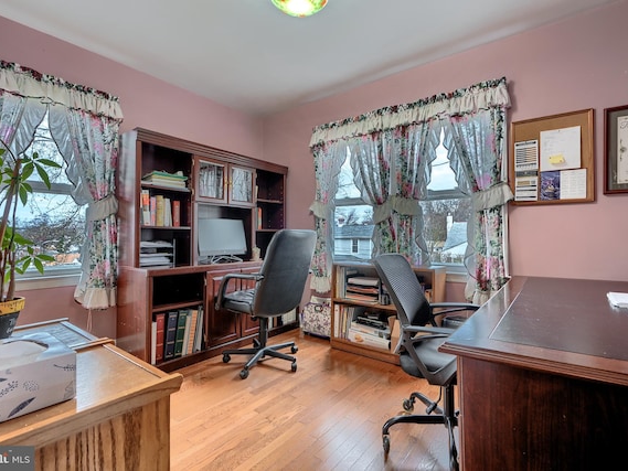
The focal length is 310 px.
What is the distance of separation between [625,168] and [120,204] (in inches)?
141

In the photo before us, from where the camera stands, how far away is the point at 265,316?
2391 mm

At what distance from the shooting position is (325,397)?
205cm

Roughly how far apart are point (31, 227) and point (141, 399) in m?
2.38

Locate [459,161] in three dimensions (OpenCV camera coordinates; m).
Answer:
(1.18, -0.60, 2.53)

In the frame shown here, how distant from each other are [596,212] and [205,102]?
352cm

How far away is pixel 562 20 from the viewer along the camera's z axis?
84.8 inches

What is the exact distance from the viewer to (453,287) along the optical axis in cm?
261

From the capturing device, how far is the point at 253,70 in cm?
281

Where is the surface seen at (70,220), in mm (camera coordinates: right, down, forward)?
(-1946, -125, 2452)

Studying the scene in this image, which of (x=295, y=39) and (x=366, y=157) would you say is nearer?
(x=295, y=39)

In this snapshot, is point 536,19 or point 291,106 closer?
point 536,19

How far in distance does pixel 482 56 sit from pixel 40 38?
10.9 feet

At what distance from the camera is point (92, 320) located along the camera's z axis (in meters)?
2.50

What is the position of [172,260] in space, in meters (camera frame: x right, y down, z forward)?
(-1.26, 0.22, 2.74)

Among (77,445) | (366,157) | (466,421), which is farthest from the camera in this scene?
(366,157)

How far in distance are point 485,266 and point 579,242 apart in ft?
1.95

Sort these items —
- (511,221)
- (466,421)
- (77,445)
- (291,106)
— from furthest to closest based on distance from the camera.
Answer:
(291,106) > (511,221) > (466,421) > (77,445)

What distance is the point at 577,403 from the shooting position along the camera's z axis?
29.1 inches

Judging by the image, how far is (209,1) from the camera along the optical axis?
198 centimetres

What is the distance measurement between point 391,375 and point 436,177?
171cm

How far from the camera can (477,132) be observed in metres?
2.42

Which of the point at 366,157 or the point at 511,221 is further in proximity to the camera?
the point at 366,157
